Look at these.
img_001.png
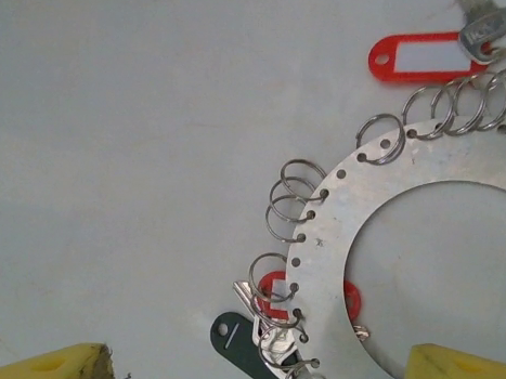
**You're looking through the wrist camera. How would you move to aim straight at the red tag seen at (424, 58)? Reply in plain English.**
Slide 73 millimetres right and 49 millimetres up.

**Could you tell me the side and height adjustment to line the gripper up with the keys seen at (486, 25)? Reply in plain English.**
About 94 millimetres right and 63 millimetres up.

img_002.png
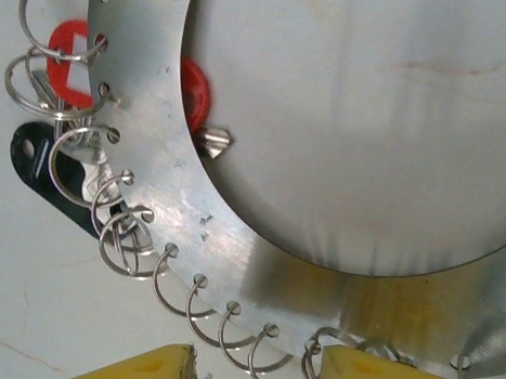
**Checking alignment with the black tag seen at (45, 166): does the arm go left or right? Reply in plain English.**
From what I can see, left.

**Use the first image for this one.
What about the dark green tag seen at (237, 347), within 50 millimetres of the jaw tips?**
No.

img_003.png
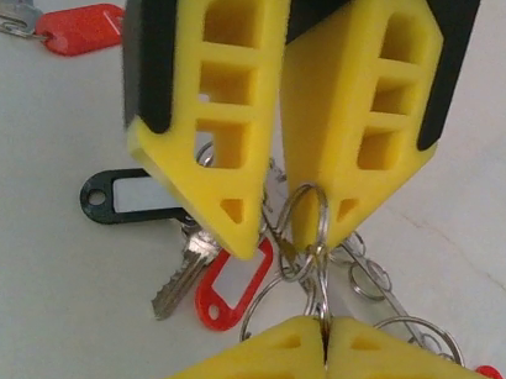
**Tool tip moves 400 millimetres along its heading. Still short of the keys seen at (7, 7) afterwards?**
No.

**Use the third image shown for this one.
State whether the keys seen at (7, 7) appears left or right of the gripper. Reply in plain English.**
Left, no doubt.

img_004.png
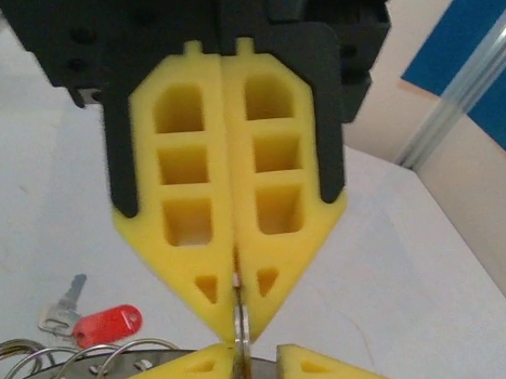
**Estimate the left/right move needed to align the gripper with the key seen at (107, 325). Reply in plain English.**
Should be 98 millimetres left.

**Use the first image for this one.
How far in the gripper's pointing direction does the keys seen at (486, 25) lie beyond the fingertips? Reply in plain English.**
Looks like 121 millimetres.

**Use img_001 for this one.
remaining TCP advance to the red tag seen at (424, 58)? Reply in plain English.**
Something like 127 millimetres.

